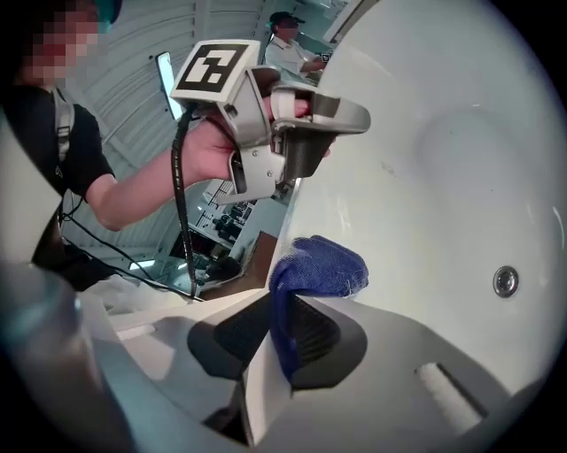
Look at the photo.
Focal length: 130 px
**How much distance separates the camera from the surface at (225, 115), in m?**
~0.074 metres

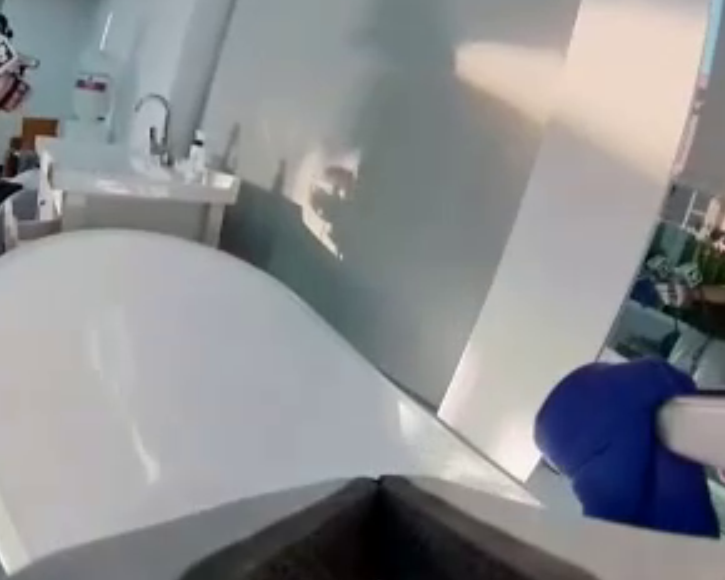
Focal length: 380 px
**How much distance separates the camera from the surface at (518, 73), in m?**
~0.716 metres

